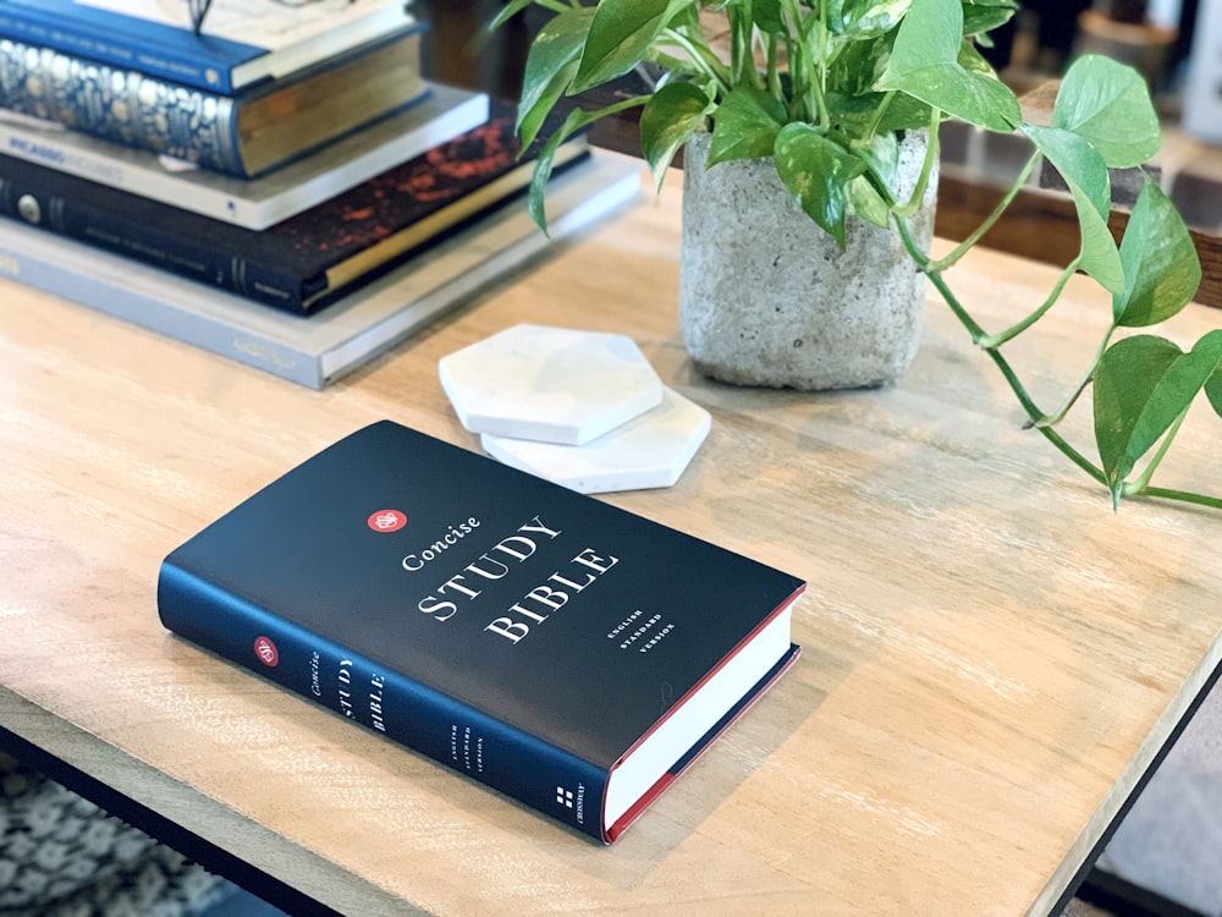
The blue book near (485, 621) and the textured gray pot: which one is nearer to the camera?
=> blue book
Verify: width of the blue book near (485, 621) > 2 in? Return a boolean.
=> True
Tell me if the textured gray pot is wider than 10 in. Return a boolean.
=> False
